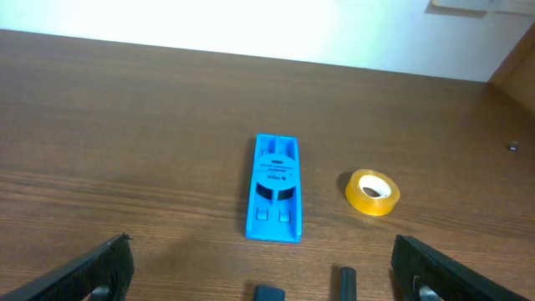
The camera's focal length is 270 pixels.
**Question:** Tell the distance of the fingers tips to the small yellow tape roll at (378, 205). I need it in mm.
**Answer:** 230 mm

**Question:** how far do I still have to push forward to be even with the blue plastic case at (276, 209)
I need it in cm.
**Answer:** 15.6 cm

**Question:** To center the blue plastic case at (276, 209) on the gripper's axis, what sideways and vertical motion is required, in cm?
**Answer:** right 1.0 cm and down 10.0 cm

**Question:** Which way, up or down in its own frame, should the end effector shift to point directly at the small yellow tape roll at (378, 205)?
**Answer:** down

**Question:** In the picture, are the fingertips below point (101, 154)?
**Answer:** yes

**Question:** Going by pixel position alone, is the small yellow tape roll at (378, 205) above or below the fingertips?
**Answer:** above

